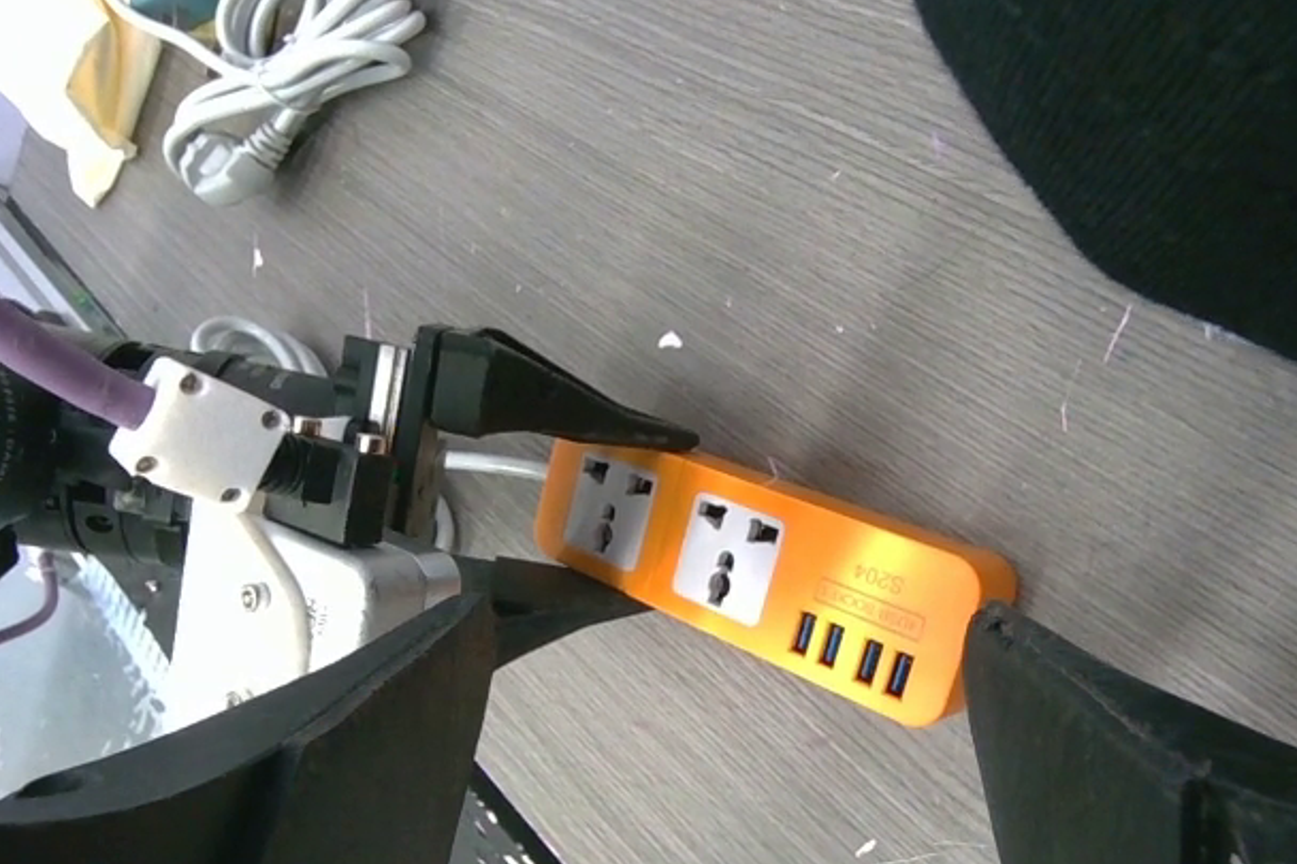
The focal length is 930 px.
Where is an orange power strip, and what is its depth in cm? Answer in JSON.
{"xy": [815, 581], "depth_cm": 26.7}
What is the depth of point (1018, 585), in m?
0.27
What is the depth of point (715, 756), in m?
0.32
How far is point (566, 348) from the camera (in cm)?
36.2
